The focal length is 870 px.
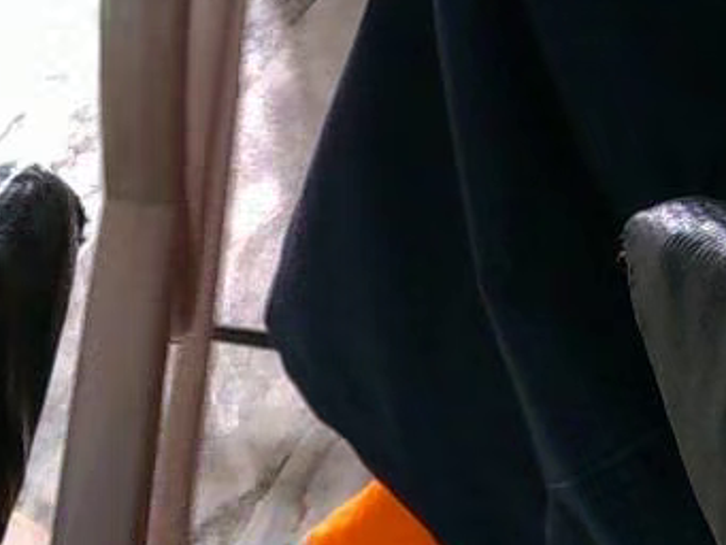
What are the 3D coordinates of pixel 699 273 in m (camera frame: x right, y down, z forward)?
(0.033, 0.000, 0.087)

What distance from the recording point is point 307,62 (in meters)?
1.086

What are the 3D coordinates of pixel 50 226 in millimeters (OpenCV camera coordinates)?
(-33, -5, 88)

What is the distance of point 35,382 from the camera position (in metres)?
0.085

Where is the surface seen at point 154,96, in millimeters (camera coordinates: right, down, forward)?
(-29, -25, 117)

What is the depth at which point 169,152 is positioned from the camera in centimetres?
12.6

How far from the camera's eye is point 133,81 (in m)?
0.117

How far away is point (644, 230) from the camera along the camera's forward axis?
0.099 m

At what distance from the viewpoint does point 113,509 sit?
0.113m

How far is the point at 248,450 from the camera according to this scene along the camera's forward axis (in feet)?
2.719

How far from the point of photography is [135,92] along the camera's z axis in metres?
0.118

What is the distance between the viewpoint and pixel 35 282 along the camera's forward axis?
0.083m
